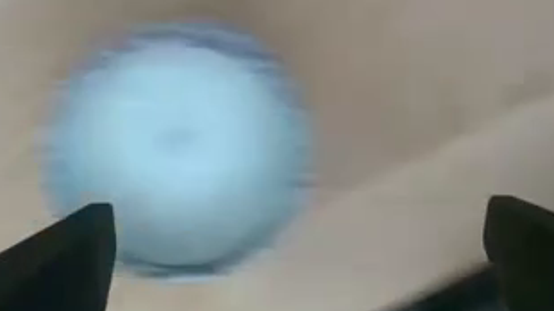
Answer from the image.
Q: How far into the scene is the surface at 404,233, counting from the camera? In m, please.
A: 0.184
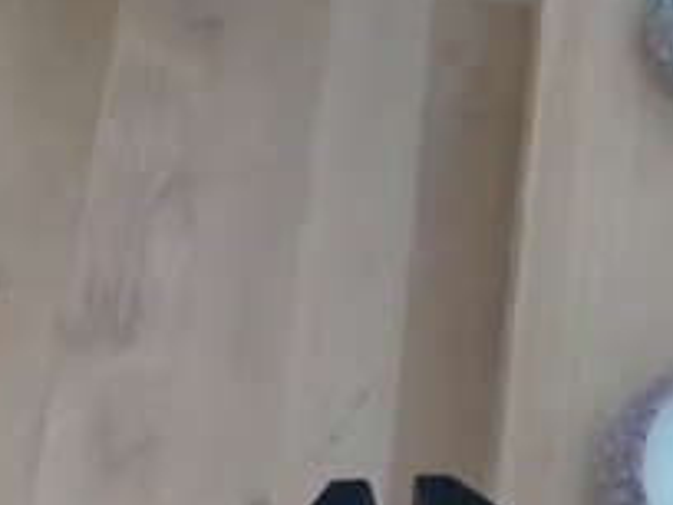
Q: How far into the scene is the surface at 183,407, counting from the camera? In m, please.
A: 0.430
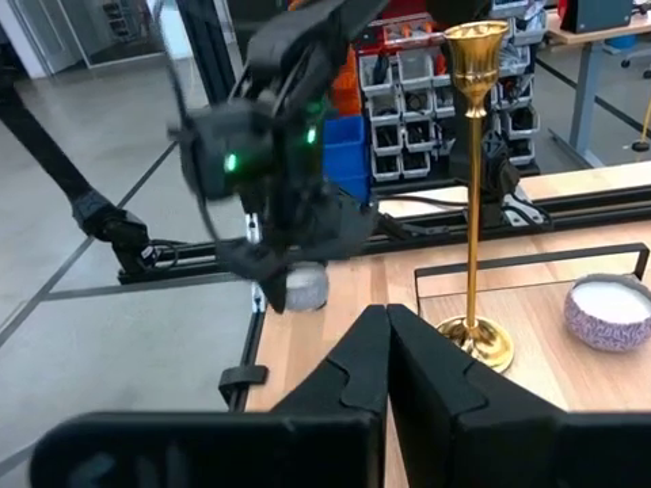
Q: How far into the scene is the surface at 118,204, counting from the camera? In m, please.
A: 3.019
